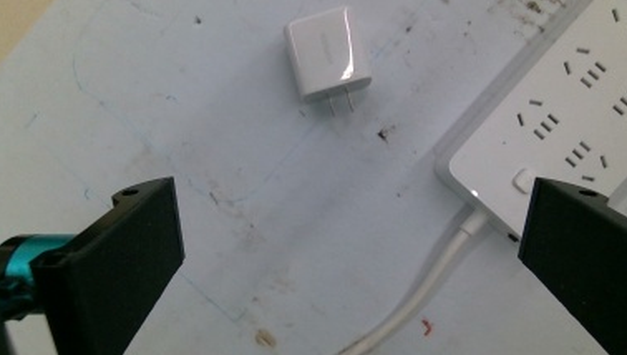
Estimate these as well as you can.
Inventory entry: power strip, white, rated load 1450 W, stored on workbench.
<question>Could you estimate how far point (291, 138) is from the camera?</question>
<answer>253 mm.</answer>
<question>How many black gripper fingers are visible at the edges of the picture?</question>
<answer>Two</answer>
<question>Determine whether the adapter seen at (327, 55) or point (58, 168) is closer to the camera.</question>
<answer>The adapter seen at (327, 55).</answer>
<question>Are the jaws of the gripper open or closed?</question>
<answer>Open</answer>
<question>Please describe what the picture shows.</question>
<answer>A white plug-in charger and part of a white power strip with its cable rest on a marked, pale surface, with black gripper fingers at the left and right edges.</answer>
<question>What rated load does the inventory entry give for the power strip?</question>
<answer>1450 W</answer>
